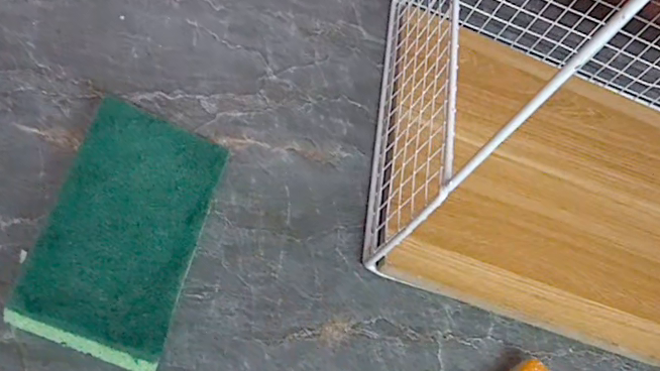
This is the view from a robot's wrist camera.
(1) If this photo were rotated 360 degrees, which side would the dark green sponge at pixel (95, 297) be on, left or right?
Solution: left
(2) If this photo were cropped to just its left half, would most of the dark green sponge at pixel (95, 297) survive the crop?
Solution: yes
